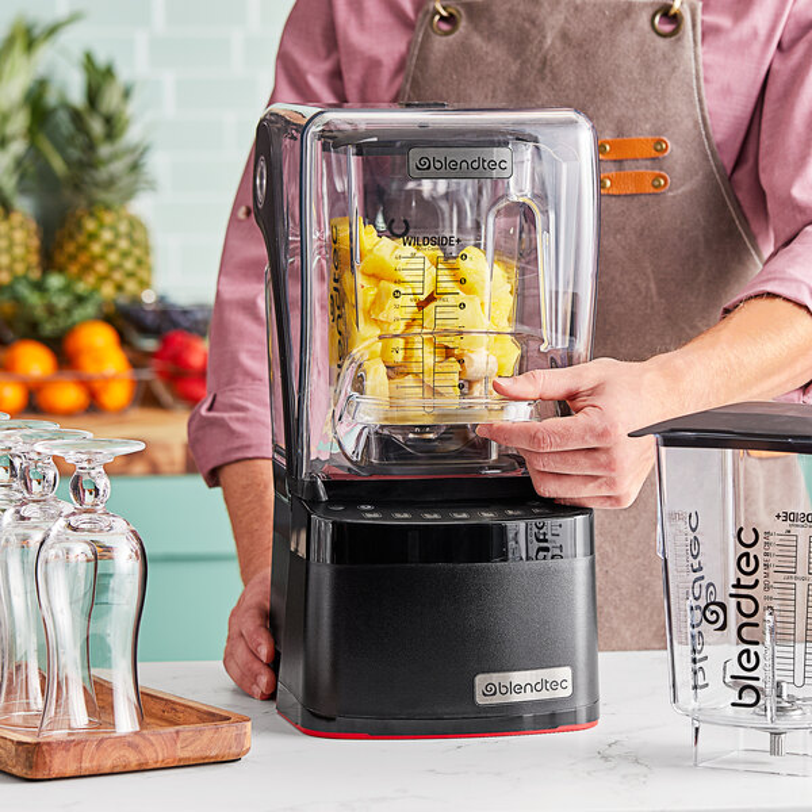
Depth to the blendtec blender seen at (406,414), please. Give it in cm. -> 134 centimetres
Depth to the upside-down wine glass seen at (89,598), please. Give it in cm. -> 121 centimetres
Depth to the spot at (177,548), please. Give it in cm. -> 260 centimetres
